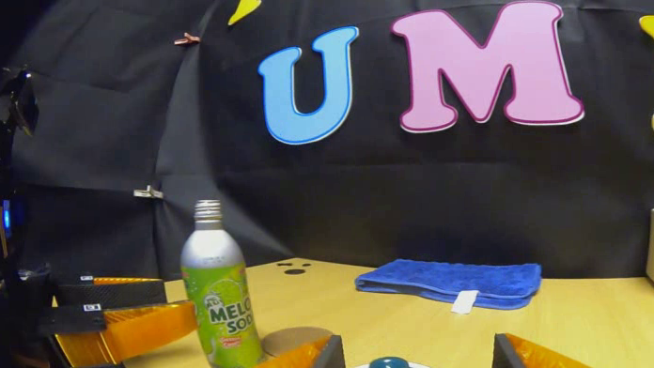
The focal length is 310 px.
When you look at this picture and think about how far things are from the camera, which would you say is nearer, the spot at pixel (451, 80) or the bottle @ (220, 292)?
The bottle @ (220, 292).
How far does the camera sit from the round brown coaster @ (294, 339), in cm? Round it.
Around 34 centimetres.
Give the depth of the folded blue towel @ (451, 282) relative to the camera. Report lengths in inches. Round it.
Depth: 20 inches.
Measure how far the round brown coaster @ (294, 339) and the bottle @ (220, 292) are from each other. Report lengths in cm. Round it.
About 17 centimetres apart.
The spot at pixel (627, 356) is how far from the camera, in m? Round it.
I'd estimate 0.14 metres.
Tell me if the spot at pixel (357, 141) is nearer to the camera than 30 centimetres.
no
